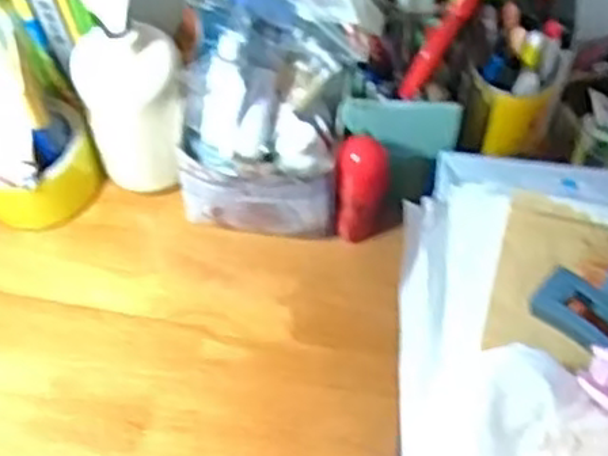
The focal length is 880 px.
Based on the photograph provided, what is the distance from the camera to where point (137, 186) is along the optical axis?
0.70m

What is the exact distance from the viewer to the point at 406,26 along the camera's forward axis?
0.64 metres

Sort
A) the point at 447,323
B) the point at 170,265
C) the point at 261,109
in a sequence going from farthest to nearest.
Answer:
the point at 170,265, the point at 261,109, the point at 447,323

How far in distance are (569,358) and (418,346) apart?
0.09 m

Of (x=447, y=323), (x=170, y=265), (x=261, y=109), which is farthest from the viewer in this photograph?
(x=170, y=265)

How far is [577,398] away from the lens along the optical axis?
18.68 inches

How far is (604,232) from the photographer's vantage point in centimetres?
55.0

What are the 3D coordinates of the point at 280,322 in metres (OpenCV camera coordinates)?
(-0.017, 0.070, 0.652)

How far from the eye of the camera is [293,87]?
1.987 ft

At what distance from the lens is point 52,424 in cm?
60.8

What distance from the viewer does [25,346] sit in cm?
63.7

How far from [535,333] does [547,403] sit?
2.33 inches

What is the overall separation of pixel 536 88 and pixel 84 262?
1.169 ft

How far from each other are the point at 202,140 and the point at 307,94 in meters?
0.08

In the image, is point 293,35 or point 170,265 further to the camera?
point 170,265

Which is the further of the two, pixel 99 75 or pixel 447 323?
pixel 99 75

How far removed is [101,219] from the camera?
70.0 centimetres

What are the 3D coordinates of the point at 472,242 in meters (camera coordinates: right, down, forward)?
(0.110, 0.009, 0.571)

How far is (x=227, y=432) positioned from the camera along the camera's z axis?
0.61 meters

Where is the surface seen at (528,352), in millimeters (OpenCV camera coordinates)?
(127, 70, 493)

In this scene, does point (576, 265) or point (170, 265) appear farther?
point (170, 265)

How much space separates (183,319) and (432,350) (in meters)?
0.20

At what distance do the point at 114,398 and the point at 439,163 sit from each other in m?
0.28
